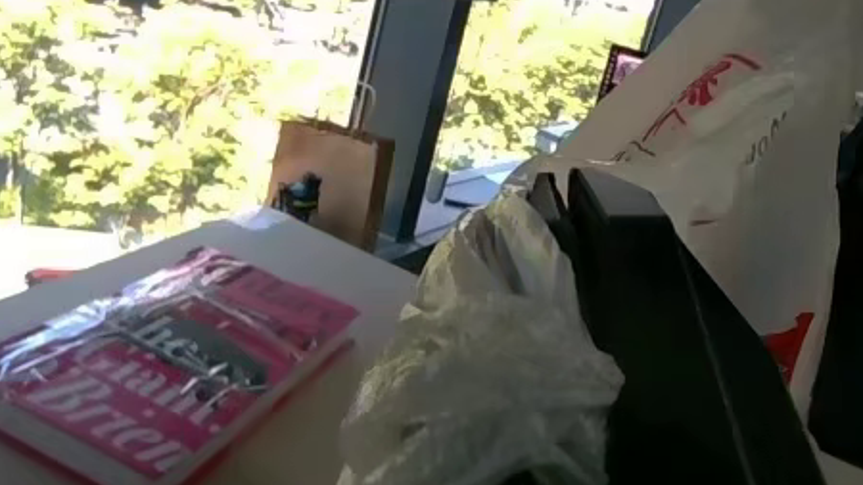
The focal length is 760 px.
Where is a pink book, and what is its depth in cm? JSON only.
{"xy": [135, 386], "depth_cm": 45.8}
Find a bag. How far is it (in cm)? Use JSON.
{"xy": [727, 121], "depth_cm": 13.9}
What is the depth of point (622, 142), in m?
0.14
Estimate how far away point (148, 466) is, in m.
0.41
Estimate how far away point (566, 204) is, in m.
0.09
